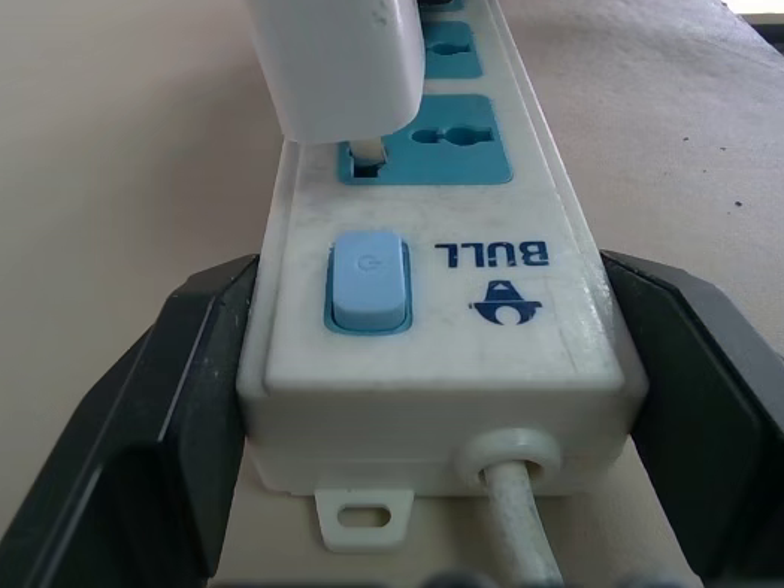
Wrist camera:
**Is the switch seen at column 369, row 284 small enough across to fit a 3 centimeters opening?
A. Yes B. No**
A

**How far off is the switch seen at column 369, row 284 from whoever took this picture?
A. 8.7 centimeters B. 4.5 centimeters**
A

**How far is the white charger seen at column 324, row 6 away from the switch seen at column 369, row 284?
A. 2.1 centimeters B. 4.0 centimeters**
B

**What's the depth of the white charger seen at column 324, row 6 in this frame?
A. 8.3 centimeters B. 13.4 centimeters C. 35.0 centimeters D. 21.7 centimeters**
A

